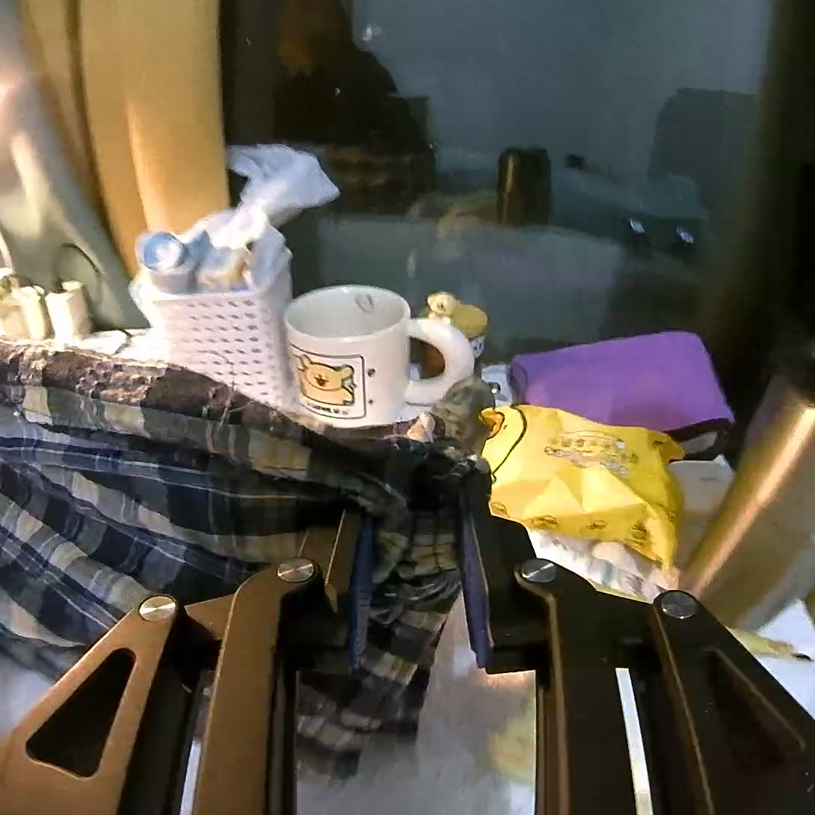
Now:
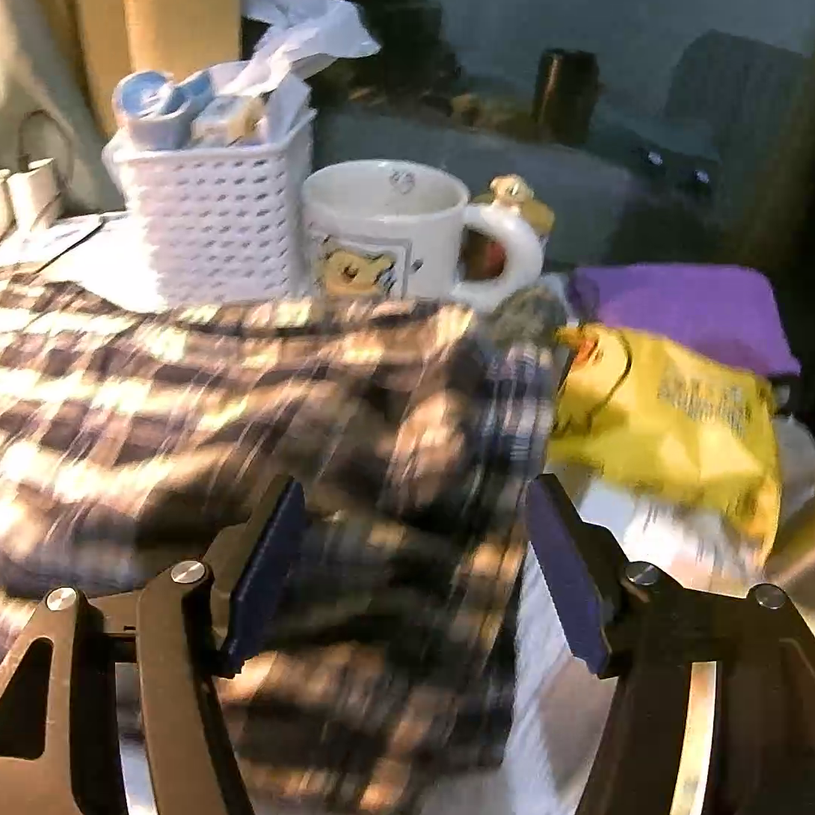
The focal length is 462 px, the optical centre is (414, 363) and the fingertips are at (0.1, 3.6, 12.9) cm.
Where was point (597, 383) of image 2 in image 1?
[500, 447]
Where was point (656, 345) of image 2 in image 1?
[551, 414]
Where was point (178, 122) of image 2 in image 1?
[186, 273]
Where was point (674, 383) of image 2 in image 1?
[561, 441]
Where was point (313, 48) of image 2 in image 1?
[284, 201]
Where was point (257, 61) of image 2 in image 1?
[242, 210]
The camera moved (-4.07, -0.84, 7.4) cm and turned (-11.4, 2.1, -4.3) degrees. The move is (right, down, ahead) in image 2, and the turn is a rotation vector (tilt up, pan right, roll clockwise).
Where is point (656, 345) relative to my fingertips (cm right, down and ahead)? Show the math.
In image 1: (551, 414)
Lens distortion: too large to triangulate
Estimated depth ≈ 18.9 cm
Right of the camera ≈ 11.0 cm
Down from the camera ≈ -0.8 cm
From the fingertips = (right, down, depth) - fingertips = (11.0, -0.8, 18.9) - (0.1, 3.6, 12.9) = (10.9, -4.4, 6.0) cm
Between the fingers? no
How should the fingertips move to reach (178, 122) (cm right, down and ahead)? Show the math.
In image 1: (186, 273)
Lens distortion: too large to triangulate
Estimated depth ≈ 18.0 cm
Right of the camera ≈ -11.4 cm
Down from the camera ≈ -11.7 cm
From the fingertips = (right, down, depth) - fingertips = (-11.4, -11.7, 18.0) - (0.1, 3.6, 12.9) = (-11.5, -15.3, 5.1) cm
Between the fingers? no
